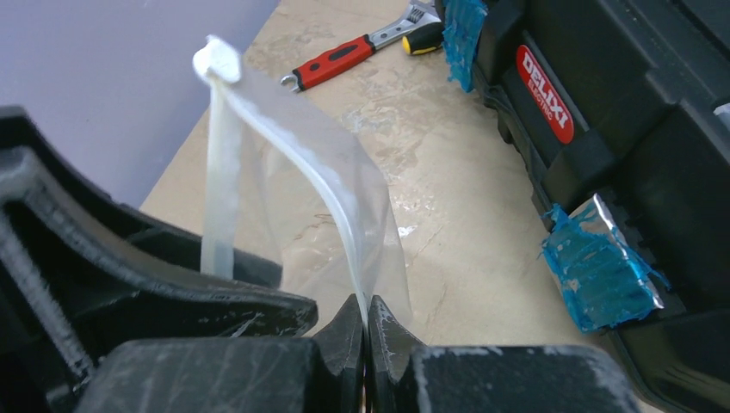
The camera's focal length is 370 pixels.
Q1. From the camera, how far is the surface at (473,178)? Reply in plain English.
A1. 38.4 cm, roughly.

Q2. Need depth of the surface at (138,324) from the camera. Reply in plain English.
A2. Approximately 10.6 cm.

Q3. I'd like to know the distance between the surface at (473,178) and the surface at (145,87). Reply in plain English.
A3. Around 40.4 cm, point to point.

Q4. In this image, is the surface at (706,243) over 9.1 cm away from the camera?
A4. yep

